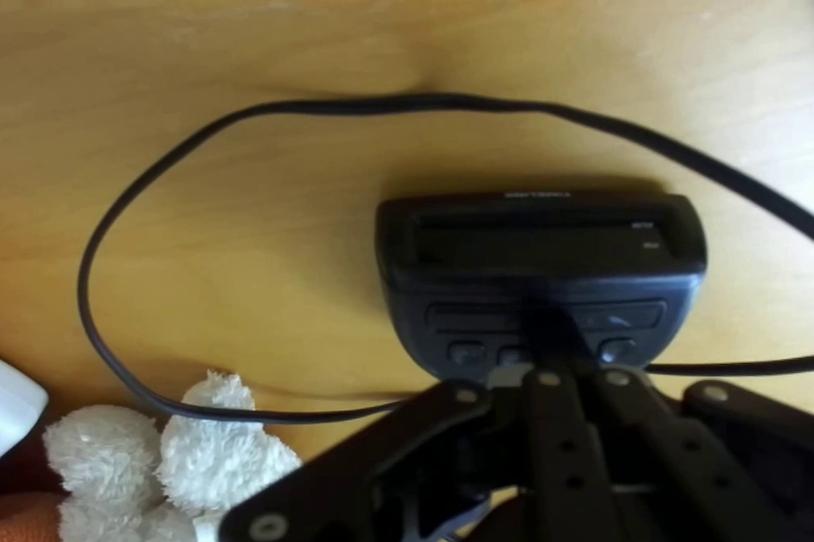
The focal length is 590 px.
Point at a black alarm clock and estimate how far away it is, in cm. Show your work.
Position in the image: (594, 255)
Opposite edges: (383, 291), (703, 277)
Apparent span = √((703 - 383)² + (291 - 277)²) = 320 px
True span ≈ 9.3 cm
Depth = focal length · true span / apparent span = 590 · 9.3 / 320 = 17.1 cm
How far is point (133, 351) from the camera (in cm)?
22.8
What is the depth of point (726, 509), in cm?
8.1
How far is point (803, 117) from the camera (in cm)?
18.2
